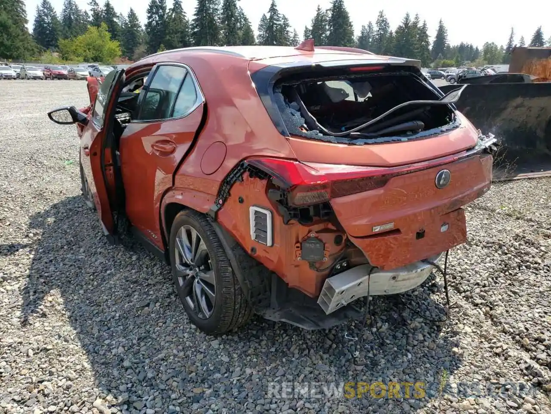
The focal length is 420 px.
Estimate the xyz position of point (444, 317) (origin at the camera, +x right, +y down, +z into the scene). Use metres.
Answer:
(1.24, 0.81, 3.11)

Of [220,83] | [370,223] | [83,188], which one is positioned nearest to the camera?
[370,223]

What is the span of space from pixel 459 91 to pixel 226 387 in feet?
8.81

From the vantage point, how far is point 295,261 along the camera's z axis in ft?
7.55

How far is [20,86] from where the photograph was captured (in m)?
29.6

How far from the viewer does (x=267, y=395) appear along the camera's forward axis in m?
2.46

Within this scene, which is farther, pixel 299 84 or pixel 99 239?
pixel 99 239

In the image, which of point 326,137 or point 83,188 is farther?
point 83,188

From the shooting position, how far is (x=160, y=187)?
3191mm

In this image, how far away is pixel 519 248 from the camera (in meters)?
4.05

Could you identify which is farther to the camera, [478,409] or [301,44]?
[301,44]

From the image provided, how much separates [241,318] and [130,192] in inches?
71.0

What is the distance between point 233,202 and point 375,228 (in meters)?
0.82

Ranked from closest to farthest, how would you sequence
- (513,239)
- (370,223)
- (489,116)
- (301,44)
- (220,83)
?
(370,223) → (220,83) → (301,44) → (513,239) → (489,116)

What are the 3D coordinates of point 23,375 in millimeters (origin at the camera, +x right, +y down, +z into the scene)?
(-1569, 1048, 2639)

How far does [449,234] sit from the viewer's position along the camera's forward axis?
2578mm

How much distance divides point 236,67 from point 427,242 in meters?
1.60

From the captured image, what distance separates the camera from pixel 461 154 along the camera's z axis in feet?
8.44

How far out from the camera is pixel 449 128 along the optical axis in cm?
279

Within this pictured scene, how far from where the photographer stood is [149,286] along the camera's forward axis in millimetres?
3627

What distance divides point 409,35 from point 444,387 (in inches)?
3423

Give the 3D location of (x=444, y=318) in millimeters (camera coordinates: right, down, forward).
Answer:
(1235, 814, 3084)

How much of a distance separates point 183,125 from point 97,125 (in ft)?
5.02
